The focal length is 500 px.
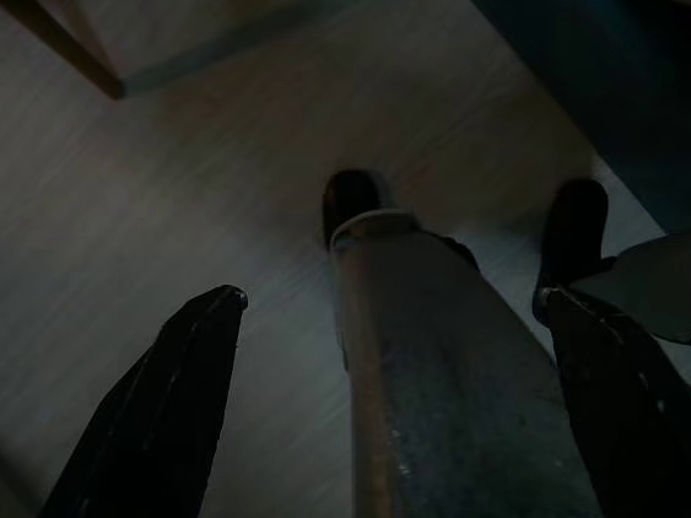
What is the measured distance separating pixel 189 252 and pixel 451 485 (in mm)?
568

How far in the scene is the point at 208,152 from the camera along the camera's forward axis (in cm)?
61.1

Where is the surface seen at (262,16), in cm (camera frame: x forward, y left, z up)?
(58.3, 9.8, 28.6)

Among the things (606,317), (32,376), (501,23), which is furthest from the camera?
(32,376)

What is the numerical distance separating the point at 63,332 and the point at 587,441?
2.326ft

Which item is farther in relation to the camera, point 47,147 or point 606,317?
point 47,147

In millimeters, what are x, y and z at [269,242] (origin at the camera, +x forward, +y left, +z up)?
(630, 95, 21)

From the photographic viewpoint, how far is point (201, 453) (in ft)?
0.276

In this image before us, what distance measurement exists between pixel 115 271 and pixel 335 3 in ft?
1.404

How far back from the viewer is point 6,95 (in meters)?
0.604

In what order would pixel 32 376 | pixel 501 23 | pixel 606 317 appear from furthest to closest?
1. pixel 32 376
2. pixel 501 23
3. pixel 606 317

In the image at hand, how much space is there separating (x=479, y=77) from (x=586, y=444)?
57.1 centimetres

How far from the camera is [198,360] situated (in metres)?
0.084

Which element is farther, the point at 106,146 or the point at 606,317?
the point at 106,146

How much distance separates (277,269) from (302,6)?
316mm

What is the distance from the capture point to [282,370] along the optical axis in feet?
2.173

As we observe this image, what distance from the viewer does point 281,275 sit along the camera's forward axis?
638mm

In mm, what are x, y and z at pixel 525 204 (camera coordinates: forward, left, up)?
(617, -226, 69)

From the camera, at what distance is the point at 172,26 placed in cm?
58.2

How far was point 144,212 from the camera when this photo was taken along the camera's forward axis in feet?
2.052

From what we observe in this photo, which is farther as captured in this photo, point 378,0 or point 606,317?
point 378,0

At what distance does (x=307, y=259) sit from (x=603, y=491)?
22.08 inches

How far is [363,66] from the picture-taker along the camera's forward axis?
1.927 ft
